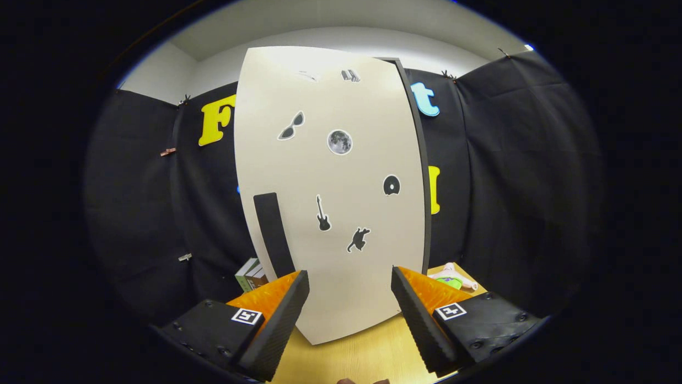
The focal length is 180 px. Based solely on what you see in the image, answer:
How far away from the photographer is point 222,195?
2.490 feet

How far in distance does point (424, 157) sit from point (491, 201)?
2.656 feet

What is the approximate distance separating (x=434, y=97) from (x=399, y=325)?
1.270 metres

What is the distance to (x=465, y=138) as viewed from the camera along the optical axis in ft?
2.830

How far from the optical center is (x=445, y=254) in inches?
39.11

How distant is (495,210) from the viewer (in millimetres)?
764

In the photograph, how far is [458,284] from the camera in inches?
21.32

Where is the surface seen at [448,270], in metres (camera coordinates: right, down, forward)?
(0.487, 0.404, 0.644)

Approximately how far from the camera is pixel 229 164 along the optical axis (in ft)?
2.445

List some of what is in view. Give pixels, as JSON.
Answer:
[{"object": "tall white cabinet", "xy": [332, 212]}, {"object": "dark vertical handle", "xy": [273, 234]}]

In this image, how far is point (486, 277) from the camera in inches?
30.85

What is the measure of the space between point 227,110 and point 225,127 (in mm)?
111

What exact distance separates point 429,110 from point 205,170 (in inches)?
48.93

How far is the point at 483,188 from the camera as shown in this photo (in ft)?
2.742

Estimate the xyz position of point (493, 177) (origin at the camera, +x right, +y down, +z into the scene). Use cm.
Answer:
(86.3, -10.5, 75.9)
